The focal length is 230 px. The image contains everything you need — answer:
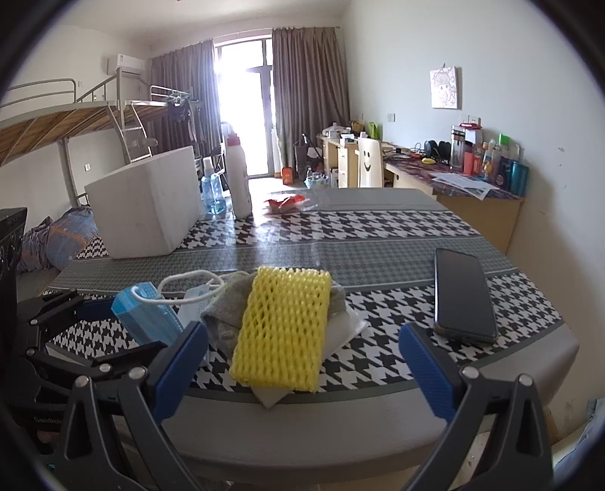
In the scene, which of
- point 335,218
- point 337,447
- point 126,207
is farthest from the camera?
point 335,218

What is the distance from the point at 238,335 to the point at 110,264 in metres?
0.354

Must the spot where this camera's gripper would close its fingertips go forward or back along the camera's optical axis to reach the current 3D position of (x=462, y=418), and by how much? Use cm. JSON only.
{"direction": "back", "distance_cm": 8.8}

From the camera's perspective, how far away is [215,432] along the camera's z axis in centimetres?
12.3

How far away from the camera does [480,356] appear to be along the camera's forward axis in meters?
0.155

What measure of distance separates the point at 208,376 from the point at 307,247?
0.224 metres

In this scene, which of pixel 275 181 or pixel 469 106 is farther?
pixel 275 181

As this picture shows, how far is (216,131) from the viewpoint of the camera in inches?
121.48

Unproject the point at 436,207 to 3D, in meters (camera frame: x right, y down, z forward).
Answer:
(0.306, -0.113, 0.460)

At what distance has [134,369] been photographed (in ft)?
0.197

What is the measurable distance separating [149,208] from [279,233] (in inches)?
8.51

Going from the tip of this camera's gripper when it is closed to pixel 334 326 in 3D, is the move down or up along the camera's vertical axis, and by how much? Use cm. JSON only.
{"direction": "down", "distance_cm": 2.3}

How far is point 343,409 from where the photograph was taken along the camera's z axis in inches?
5.51

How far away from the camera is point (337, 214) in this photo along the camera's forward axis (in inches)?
17.17

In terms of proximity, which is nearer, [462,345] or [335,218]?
[462,345]

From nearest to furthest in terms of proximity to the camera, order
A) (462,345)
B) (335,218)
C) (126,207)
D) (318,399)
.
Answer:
(318,399) → (462,345) → (126,207) → (335,218)

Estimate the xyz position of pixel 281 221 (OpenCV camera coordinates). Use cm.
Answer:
(-3.8, -6.7, 42.2)

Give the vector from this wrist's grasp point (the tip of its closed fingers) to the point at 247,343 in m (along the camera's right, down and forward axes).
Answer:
(-0.039, 0.024, 0.021)

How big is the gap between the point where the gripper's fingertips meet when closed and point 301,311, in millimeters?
39

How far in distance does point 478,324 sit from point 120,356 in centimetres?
28.5

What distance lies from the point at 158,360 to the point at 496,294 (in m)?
0.339

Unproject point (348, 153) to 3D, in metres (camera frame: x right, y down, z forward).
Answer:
(0.353, -0.810, 1.656)

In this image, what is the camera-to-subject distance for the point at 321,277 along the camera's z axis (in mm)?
196

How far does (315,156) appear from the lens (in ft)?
9.568

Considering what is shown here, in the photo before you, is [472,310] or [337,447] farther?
[472,310]

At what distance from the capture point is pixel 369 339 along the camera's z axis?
0.194 meters

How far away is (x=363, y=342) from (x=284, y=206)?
312 mm
